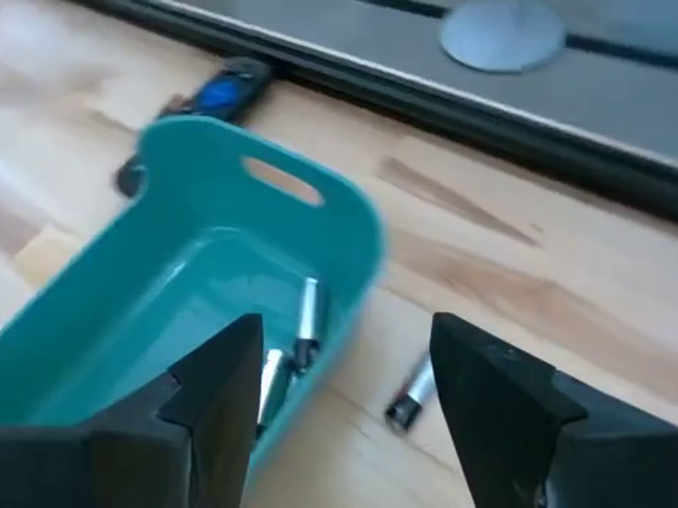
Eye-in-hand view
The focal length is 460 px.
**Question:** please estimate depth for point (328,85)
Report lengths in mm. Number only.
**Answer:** 325

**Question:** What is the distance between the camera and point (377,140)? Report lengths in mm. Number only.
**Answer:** 306

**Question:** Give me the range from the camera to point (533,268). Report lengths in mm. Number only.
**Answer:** 250

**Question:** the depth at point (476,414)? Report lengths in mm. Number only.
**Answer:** 82

